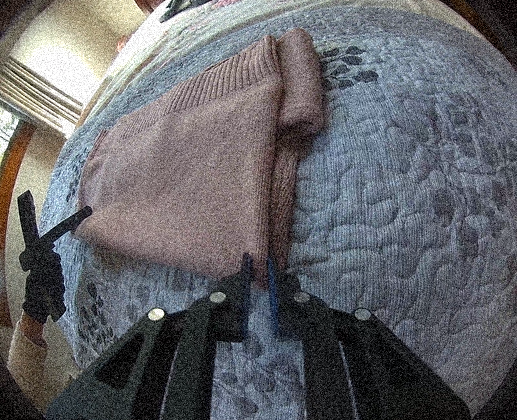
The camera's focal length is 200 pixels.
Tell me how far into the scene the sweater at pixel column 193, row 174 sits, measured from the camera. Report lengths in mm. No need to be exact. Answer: around 183 millimeters
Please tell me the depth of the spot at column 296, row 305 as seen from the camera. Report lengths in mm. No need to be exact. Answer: around 75 millimeters
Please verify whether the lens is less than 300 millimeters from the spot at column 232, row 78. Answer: yes
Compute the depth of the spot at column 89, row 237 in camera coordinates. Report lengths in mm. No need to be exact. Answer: around 231 millimeters
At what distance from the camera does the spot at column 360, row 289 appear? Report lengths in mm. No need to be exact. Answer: around 98 millimeters
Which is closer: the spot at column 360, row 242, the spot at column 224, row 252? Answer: the spot at column 360, row 242
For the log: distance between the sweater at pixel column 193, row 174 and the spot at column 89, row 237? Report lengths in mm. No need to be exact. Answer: around 230 millimeters
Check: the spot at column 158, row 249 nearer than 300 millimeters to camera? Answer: yes
